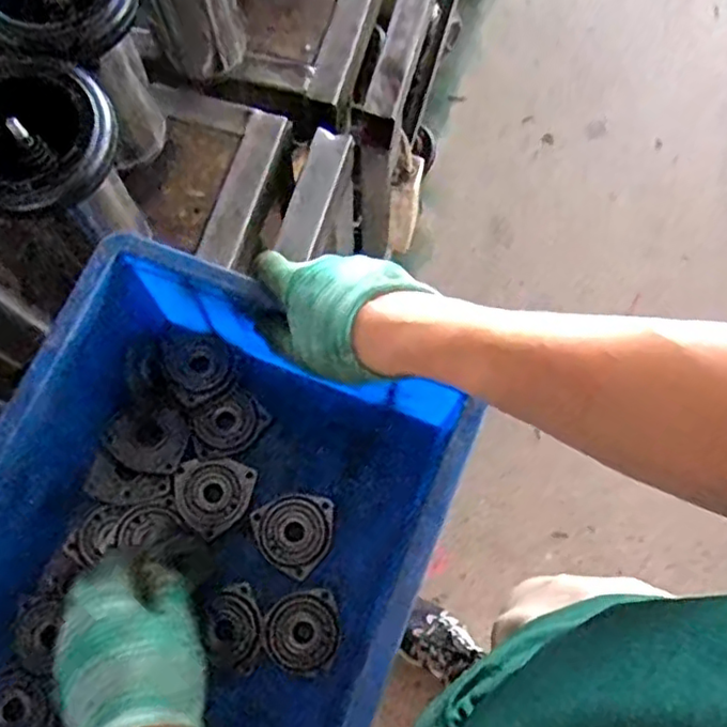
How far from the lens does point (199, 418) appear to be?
0.580m

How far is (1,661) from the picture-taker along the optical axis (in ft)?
1.688

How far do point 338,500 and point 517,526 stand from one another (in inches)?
33.70

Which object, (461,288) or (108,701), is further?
(461,288)

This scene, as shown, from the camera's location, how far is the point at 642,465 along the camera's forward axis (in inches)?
14.52

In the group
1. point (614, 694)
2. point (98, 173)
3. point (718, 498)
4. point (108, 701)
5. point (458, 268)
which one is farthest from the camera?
point (458, 268)

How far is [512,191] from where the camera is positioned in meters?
1.671

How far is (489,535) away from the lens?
1329 millimetres

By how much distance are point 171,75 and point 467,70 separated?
1.024 meters

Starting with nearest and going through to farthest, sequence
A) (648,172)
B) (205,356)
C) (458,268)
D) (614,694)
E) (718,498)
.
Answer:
(614,694) < (718,498) < (205,356) < (458,268) < (648,172)

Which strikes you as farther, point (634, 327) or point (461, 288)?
point (461, 288)

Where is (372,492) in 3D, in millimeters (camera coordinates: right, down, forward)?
(8, 107, 568)

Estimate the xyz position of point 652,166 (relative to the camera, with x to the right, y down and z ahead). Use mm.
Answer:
(706, -482, 1667)

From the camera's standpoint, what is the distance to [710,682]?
24.8cm

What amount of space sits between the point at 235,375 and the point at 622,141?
1353 mm

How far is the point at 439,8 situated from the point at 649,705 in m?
1.474

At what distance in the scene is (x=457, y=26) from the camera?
1437mm

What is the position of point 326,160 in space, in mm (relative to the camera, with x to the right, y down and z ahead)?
(-36, -197, 665)

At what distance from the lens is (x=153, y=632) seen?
41.0 centimetres

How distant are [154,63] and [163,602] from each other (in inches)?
20.80

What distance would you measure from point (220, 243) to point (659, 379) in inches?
17.45

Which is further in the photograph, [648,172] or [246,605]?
[648,172]

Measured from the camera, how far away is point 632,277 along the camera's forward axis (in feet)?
5.234
